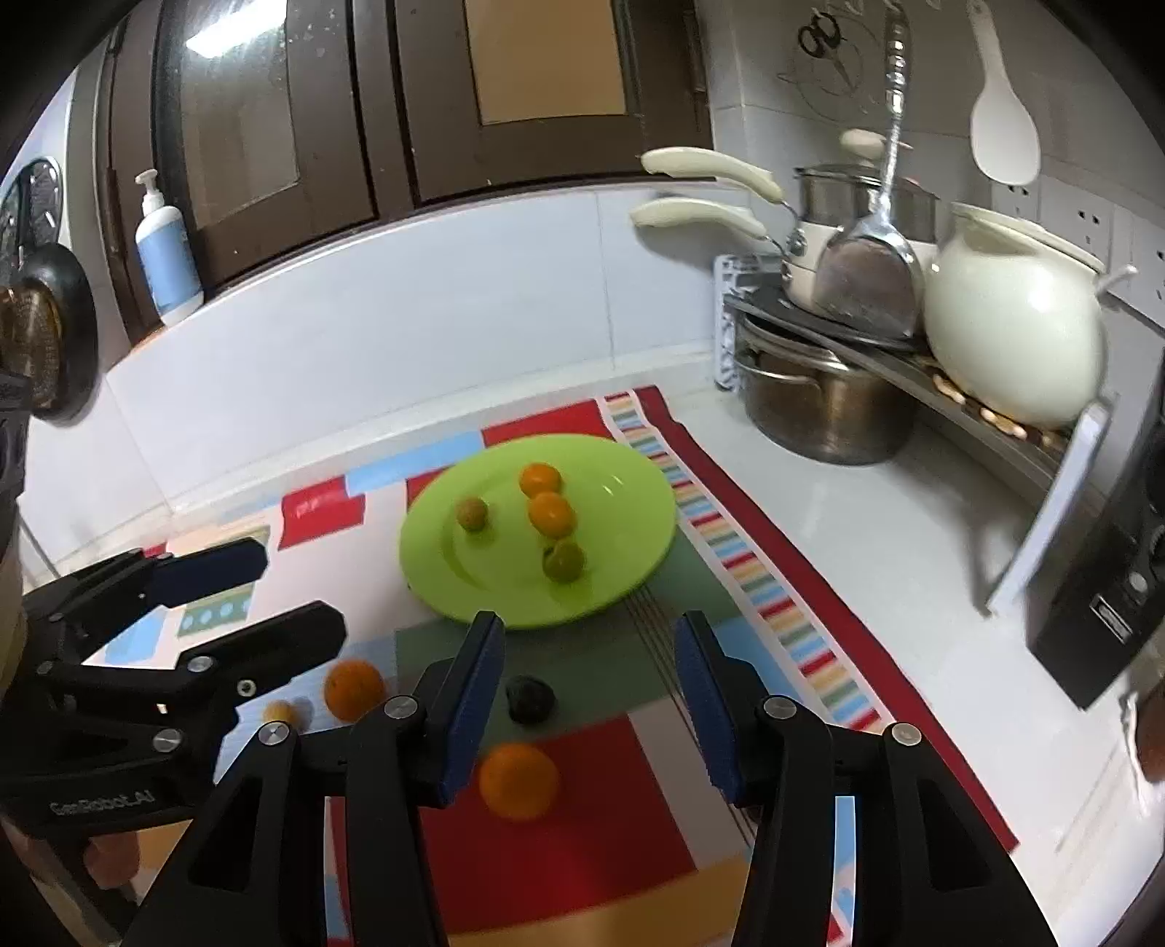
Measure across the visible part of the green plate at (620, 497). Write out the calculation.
True span ≈ 21.2 cm
Edge pixels: (405, 576), (670, 487)
Apparent span = √((670 - 405)² + (576 - 487)²) = 280 px
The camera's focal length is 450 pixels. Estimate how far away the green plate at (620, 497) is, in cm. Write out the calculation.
Depth = focal length · true span / apparent span = 450 · 21.2 / 280 = 34.1 cm
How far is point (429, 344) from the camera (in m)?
0.403
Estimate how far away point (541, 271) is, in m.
0.395
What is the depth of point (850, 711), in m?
0.204
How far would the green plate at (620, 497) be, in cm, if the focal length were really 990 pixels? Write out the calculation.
Depth = focal length · true span / apparent span = 990 · 21.2 / 280 = 75.0 cm
